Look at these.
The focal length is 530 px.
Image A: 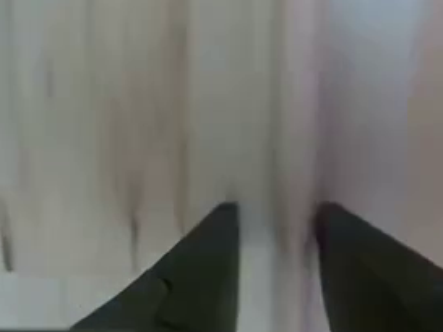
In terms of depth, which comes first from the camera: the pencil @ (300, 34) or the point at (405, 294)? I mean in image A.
That's the point at (405, 294).

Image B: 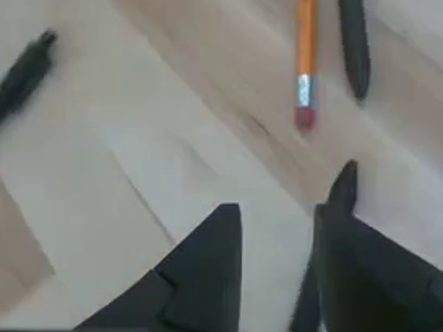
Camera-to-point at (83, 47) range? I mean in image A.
About 0.096m from the camera.

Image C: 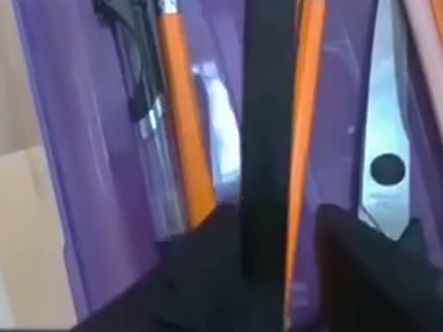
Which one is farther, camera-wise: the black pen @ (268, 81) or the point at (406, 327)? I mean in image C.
The black pen @ (268, 81) lies farther out.

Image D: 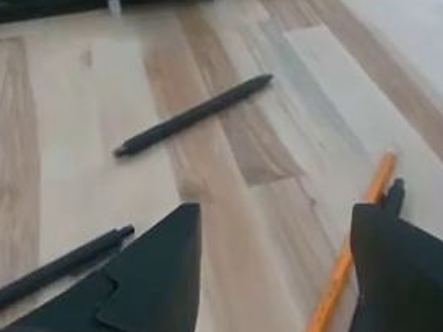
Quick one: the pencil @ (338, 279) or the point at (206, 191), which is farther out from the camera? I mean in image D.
The point at (206, 191) is the more distant one.

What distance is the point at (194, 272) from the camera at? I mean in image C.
Looks like 0.075m.

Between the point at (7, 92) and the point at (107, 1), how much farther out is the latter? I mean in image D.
Looks like 0.091m.

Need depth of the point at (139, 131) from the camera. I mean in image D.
Roughly 0.389m from the viewpoint.

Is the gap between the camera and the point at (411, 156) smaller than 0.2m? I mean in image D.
No.

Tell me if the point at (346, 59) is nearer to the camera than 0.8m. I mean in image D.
Yes.

